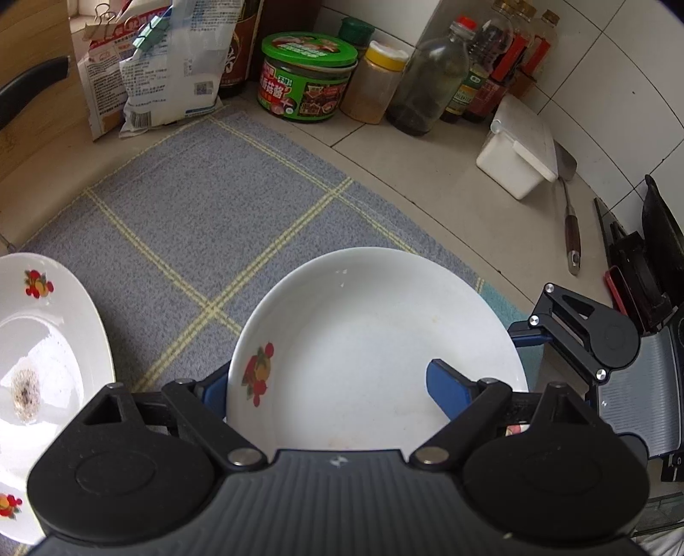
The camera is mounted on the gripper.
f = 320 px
### For this image, determine the depth of the point at [188, 43]. Use centimetres. Round it.
20 centimetres

### From the point at [465, 86], how far is the point at [370, 382], in centimetres? Round it.
43 centimetres

### Please tell me whether the point at [465, 86] or the point at [370, 382] is farther from the camera.
the point at [465, 86]

